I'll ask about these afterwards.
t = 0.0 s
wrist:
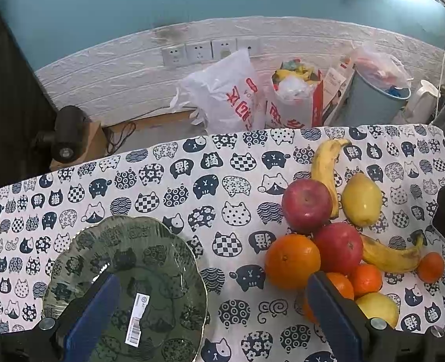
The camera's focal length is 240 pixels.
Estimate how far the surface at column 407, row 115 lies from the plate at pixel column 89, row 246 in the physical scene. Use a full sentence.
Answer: As the crow flies, the plate at pixel column 89, row 246 to the surface at column 407, row 115 is 132.4 centimeters.
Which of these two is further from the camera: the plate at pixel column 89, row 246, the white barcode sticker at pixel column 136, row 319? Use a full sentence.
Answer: Of the plate at pixel column 89, row 246 and the white barcode sticker at pixel column 136, row 319, the one farther from the camera is the plate.
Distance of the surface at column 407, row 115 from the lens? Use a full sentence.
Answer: The surface at column 407, row 115 sits 88.6 centimeters from the camera.
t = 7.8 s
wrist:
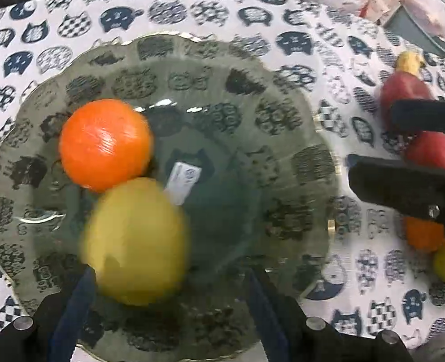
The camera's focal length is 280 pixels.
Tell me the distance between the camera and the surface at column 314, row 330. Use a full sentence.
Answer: In this image, the depth of the surface at column 314, row 330 is roughly 7.5 centimeters.
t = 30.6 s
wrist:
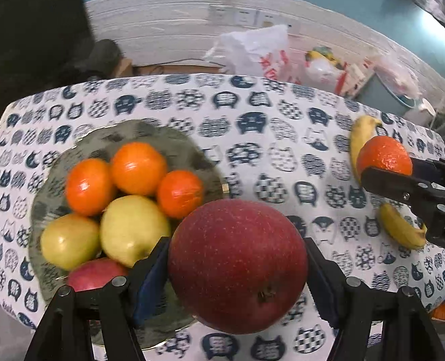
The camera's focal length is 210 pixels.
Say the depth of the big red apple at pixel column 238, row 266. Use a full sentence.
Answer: The camera sees the big red apple at pixel column 238, row 266 at a depth of 7.6 centimeters.
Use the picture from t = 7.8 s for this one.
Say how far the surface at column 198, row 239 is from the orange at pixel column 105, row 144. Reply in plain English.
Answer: Straight-line distance, the surface at column 198, row 239 to the orange at pixel column 105, row 144: 9.8 centimeters.
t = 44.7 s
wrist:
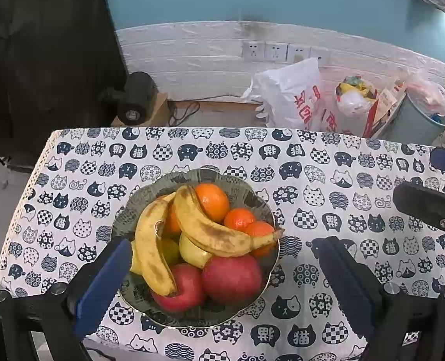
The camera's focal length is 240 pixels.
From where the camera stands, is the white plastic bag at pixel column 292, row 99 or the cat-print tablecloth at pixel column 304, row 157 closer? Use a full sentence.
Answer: Comparing how far the white plastic bag at pixel column 292, row 99 and the cat-print tablecloth at pixel column 304, row 157 are from the camera, the nearer is the cat-print tablecloth.
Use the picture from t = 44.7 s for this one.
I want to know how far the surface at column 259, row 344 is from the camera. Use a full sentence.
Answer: The estimated depth of the surface at column 259, row 344 from the camera is 26.2 centimeters.
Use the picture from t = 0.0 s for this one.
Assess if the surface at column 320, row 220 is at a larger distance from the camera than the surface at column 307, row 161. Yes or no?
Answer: No.
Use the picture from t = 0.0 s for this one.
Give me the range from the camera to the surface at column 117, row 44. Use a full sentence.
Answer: The z-distance from the camera to the surface at column 117, row 44 is 67.3 centimeters.
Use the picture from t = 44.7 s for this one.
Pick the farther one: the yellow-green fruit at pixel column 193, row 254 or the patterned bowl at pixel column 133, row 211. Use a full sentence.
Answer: Between the yellow-green fruit at pixel column 193, row 254 and the patterned bowl at pixel column 133, row 211, the greater distance from the camera belongs to the patterned bowl.
